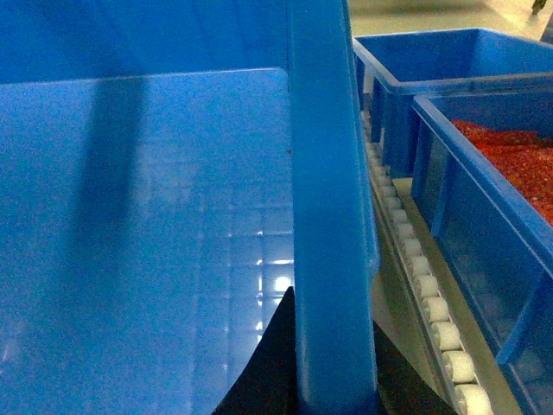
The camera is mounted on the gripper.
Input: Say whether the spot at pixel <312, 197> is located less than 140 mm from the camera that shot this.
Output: yes
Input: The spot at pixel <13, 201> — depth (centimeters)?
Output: Around 27.1 cm.
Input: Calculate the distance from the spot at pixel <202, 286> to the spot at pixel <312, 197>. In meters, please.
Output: Approximately 0.171 m.
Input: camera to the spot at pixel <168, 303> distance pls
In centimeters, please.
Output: Looks like 22.5 cm.
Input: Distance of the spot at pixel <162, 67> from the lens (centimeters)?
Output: The spot at pixel <162, 67> sits about 29.2 cm away.
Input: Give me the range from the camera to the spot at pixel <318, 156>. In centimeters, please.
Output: I'd say 8.2 cm.
